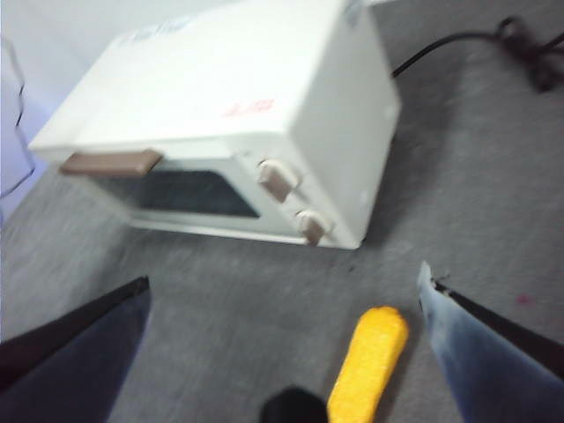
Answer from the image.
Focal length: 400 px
As the crow flies, the corn located at column 369, row 366 to the oven located at column 229, row 123 is 23 cm.
Of the spot at column 440, row 70 and the corn located at column 369, row 366, the one in front from the camera's view is the corn located at column 369, row 366.
Along the optical axis, the spot at column 397, row 115 is offset behind the oven located at column 229, row 123 by 18 cm.
